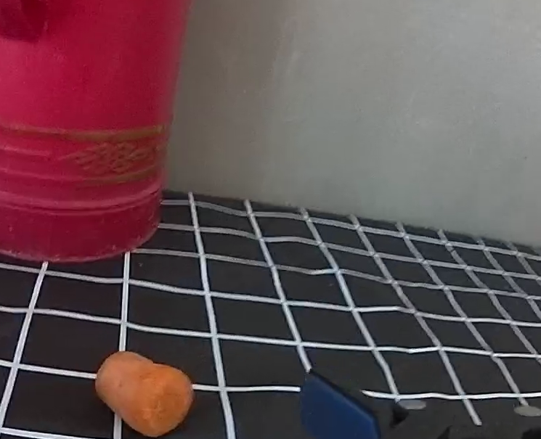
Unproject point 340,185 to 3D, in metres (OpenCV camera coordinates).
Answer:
(0.061, -0.030, 0.470)

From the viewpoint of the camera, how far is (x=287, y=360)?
0.855 ft

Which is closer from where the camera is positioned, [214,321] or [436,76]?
[214,321]

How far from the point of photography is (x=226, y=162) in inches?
17.16

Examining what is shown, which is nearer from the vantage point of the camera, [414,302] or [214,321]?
[214,321]

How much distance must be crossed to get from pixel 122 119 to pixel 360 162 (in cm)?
24.5

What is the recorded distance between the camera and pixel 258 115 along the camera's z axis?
1.398 feet

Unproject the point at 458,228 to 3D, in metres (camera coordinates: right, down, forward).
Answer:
(0.190, 0.008, 0.519)

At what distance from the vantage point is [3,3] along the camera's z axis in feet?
0.666

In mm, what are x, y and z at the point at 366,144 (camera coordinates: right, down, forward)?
(84, -64, 459)

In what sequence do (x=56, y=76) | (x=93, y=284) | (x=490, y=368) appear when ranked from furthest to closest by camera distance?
(x=490, y=368), (x=93, y=284), (x=56, y=76)

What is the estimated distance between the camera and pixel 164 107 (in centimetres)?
30.7

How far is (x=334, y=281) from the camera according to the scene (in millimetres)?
348

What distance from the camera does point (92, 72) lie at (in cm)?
25.3

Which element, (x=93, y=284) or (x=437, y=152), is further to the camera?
(x=437, y=152)

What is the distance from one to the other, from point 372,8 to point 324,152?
0.128m

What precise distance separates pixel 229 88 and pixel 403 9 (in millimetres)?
163

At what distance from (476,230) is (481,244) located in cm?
3.8

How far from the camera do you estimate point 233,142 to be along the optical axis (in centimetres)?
43.1

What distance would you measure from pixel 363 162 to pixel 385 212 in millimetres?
57

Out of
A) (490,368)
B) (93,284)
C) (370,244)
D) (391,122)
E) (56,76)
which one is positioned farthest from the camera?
(391,122)

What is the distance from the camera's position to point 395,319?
0.325 meters

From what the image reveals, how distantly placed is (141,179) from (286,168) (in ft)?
0.560
